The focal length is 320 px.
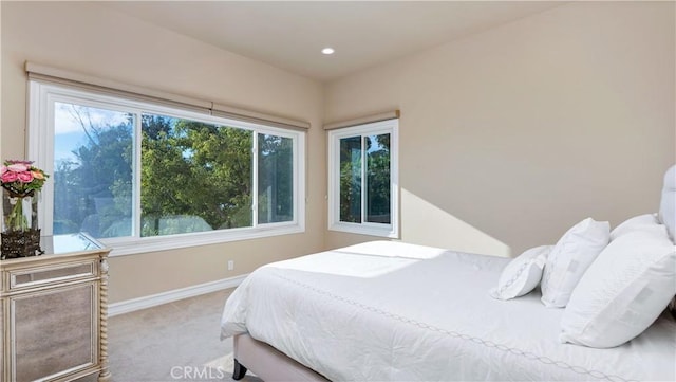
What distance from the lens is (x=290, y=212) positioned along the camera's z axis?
4.65m

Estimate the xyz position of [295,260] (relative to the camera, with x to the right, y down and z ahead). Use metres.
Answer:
(-0.28, 0.46, 2.13)

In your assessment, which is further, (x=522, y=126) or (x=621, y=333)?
(x=522, y=126)

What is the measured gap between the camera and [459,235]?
3508mm

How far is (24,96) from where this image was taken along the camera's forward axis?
8.30 feet

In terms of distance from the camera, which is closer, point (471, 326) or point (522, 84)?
point (471, 326)

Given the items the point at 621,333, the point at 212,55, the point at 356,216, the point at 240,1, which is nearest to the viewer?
the point at 621,333

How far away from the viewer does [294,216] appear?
4.66m

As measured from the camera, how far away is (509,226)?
10.4ft

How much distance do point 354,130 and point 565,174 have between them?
101 inches

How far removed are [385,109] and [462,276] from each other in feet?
9.24

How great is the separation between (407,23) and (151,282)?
11.9 ft

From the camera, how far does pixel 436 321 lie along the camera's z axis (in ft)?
3.92

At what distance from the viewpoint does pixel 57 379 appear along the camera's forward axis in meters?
1.72

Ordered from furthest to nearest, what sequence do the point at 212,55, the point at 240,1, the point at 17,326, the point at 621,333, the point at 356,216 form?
1. the point at 356,216
2. the point at 212,55
3. the point at 240,1
4. the point at 17,326
5. the point at 621,333

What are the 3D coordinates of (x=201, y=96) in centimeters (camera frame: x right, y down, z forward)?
(-153, -105, 358)

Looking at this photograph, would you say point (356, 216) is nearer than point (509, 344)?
No

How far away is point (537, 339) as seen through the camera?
1.03 m

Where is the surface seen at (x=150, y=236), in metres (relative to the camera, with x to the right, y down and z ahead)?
(-1.92, 0.46, 3.28)

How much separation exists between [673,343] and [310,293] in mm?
1290

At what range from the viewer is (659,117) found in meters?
2.44

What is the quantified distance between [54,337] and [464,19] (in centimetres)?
392

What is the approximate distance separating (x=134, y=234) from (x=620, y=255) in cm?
361
